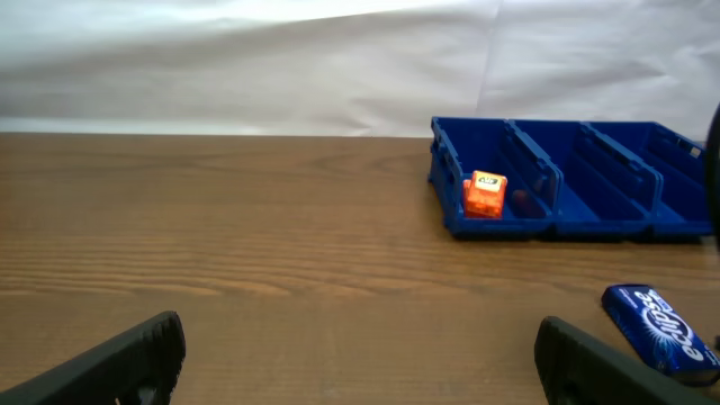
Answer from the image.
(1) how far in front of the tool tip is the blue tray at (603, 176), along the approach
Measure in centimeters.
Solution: 33.7 cm
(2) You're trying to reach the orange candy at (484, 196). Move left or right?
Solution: right
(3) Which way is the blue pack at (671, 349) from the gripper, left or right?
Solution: right
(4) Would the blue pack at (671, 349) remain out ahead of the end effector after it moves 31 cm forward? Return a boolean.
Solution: false
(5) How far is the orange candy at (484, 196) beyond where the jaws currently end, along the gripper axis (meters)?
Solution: 0.289 m
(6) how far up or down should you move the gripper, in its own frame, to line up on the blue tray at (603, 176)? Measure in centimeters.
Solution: down by 8.5 cm
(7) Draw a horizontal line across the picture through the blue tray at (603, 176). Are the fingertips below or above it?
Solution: below
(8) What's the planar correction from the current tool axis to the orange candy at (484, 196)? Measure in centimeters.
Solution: right by 12.2 cm / down by 9.3 cm
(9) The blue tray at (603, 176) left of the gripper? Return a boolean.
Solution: false
